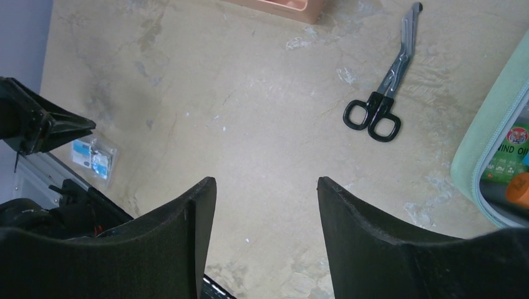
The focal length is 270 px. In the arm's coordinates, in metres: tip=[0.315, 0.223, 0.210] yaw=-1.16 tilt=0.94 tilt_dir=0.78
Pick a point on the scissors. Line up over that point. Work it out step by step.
Scissors: at (377, 106)
Where the gripper would land: (340, 159)
Gap right in the image ≈ 0.041 m
Gap up in the image ≈ 0.061 m
Image right, in the arm's axes = (cos(yaw), sin(yaw)) = (cos(-1.16), sin(-1.16)) = (0.399, -0.917)
Image up, in the arm's axes = (-sin(yaw), cos(yaw)) = (0.917, 0.399)
Move = gap right * image right + gap up * image up = 0.041 * (0.399, -0.917) + 0.061 * (0.917, 0.399) = (0.072, -0.013) m
New position = tip + move = (0.315, 0.223) + (0.072, -0.013) = (0.387, 0.210) m
Length of the move = sqrt(0.072^2 + (-0.013)^2) = 0.073 m
Lined up to begin with (within 0.02 m)? 0.073 >= 0.02, so no
